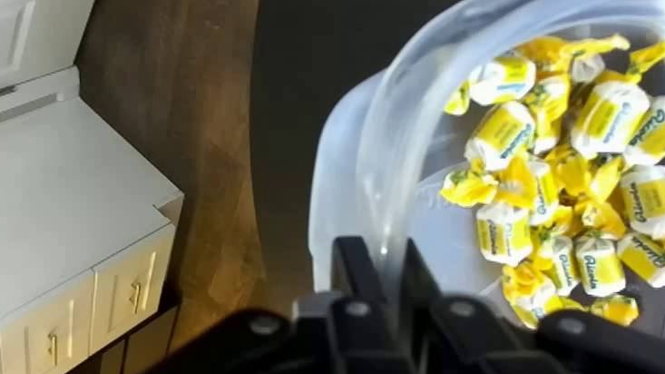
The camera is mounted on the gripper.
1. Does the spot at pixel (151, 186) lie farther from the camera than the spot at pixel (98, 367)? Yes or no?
no
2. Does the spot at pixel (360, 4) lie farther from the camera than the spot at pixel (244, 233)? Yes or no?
no
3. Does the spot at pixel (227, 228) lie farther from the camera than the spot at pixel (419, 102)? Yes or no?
yes
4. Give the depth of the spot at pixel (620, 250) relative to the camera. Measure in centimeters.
22
